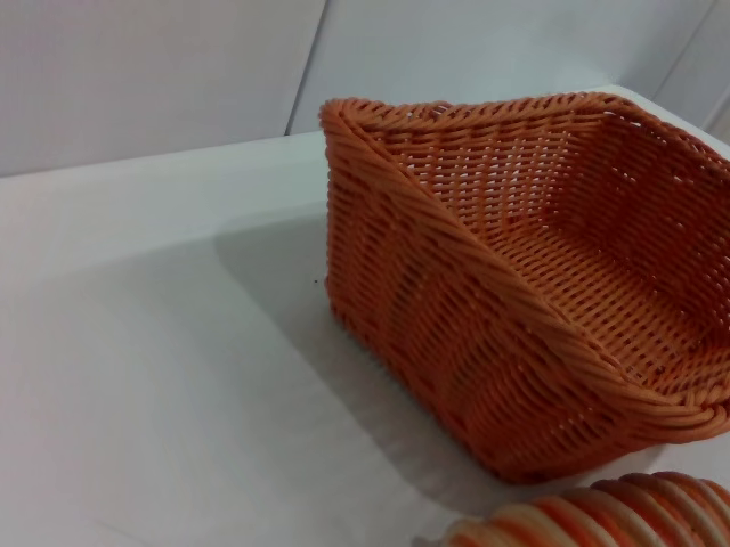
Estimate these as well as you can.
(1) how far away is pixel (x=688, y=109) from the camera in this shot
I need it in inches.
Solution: Maybe 46.4 inches.
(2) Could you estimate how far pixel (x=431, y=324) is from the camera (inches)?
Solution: That's 10.7 inches.
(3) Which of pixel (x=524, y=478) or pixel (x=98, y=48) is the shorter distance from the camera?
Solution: Pixel (x=524, y=478) is in front.
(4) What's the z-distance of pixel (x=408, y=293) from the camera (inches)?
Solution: It's 10.8 inches away.
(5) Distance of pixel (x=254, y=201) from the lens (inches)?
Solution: Close to 15.6 inches.
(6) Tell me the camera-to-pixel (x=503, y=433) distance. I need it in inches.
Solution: It's 10.3 inches away.
